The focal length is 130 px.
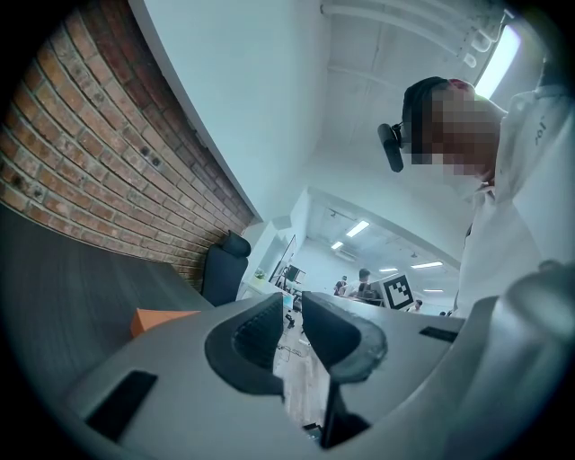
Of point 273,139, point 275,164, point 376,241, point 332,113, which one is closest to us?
point 273,139

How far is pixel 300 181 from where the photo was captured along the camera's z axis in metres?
1.580

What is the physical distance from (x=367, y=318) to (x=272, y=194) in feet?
4.364

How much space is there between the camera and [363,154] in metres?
1.769

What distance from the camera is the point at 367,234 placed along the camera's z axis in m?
3.712

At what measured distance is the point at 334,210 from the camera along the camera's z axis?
3490mm

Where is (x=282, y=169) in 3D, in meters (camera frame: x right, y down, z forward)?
(-0.058, -0.572, 1.262)

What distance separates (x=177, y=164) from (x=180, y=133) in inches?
5.77

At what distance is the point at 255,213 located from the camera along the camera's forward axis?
1.266 meters

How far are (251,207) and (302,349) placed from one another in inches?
92.26

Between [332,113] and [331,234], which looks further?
[331,234]

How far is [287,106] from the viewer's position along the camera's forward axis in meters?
0.816

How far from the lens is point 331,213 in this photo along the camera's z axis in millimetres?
3683

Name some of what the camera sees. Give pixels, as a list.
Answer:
- box (162, 319)

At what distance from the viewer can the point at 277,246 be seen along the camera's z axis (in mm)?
2361

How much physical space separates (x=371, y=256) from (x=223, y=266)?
524.3 cm

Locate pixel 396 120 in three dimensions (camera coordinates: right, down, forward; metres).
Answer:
(1.379, -1.369, 1.180)

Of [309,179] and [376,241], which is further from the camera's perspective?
[376,241]
